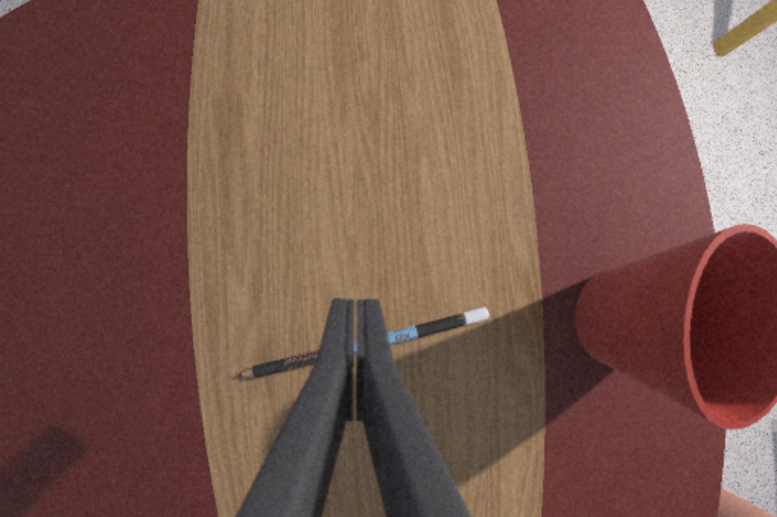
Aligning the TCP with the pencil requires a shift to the right.
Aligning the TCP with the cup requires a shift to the right.
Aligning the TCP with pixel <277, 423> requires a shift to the left.
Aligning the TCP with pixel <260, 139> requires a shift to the left.
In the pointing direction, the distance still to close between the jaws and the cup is 3.9 cm.
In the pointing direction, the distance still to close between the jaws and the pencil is 8.9 cm.
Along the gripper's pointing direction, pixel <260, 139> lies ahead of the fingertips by 14.7 cm.
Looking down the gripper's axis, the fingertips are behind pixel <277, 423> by 7.3 cm.
